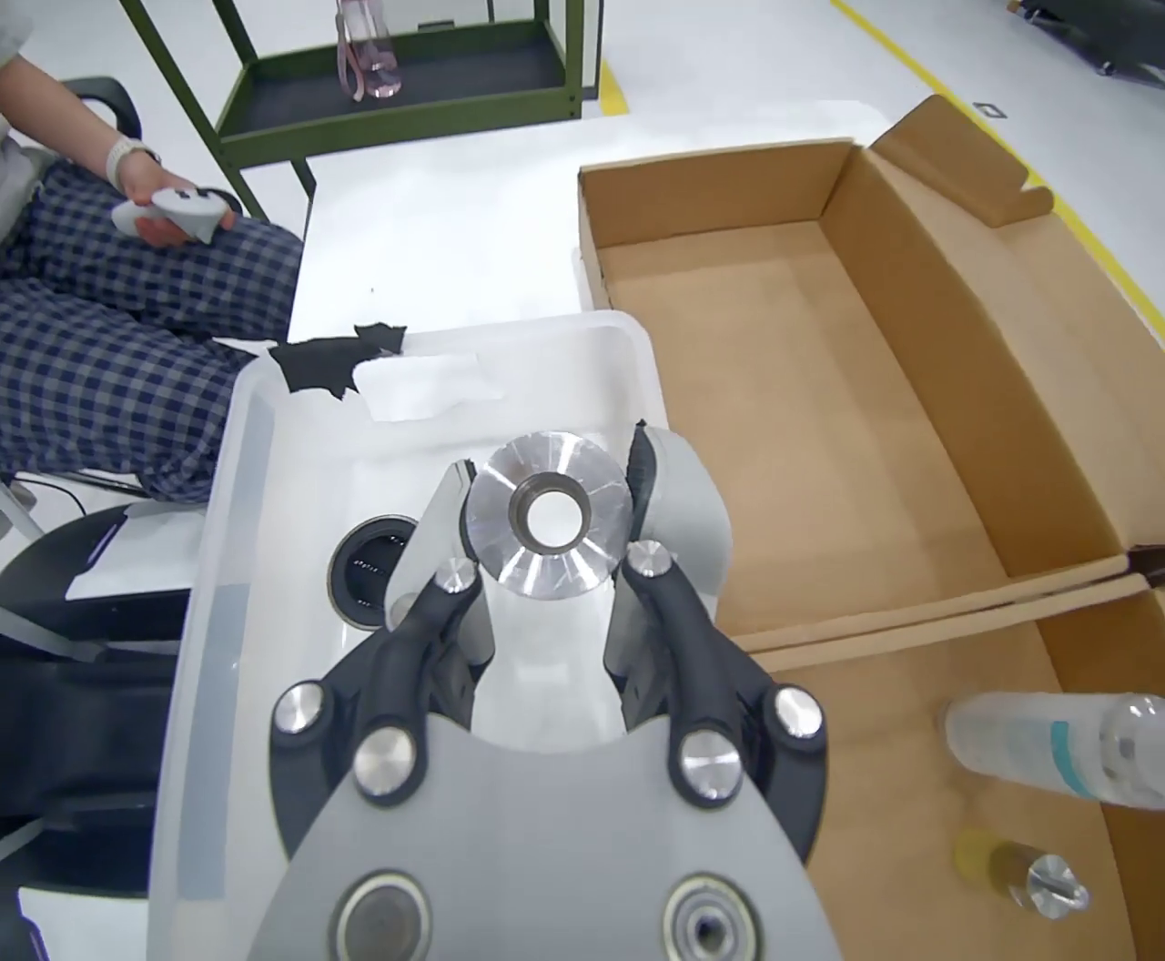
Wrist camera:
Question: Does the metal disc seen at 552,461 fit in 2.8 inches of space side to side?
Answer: yes

